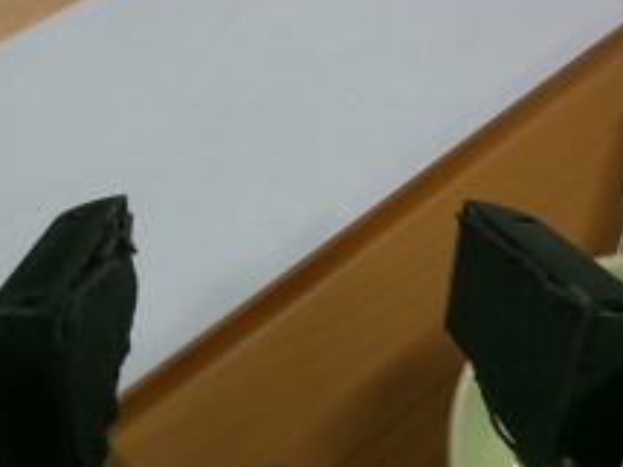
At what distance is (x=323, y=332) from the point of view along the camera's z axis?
0.237 m

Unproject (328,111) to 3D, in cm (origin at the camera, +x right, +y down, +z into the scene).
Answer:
(0.8, -5.8, 30.4)

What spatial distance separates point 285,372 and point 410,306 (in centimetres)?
5.4

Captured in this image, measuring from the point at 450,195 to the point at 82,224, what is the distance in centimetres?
20.5

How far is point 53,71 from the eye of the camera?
0.320m

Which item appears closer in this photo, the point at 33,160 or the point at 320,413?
the point at 320,413

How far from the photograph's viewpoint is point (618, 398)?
0.079 metres

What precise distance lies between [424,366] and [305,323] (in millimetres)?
45

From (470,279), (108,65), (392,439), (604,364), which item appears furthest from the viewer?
(108,65)

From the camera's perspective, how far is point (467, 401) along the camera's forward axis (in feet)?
0.529

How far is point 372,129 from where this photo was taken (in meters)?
0.298

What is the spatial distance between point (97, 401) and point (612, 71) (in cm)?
30.6

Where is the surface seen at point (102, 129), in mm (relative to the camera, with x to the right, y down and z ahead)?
(-102, -51, 297)

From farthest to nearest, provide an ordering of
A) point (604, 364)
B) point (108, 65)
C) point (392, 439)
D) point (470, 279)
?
point (108, 65)
point (392, 439)
point (470, 279)
point (604, 364)

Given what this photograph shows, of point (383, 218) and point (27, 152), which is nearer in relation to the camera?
point (383, 218)

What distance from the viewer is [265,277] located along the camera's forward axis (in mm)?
253

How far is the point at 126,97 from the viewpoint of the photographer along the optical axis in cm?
30.9

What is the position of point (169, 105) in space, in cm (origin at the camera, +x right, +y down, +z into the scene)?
(-7.1, -6.3, 30.6)

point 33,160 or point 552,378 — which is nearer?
point 552,378

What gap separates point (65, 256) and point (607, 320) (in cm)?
6.6

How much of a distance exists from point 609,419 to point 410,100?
0.245 metres

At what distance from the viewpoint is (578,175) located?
0.918 feet

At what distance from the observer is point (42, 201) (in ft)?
0.893
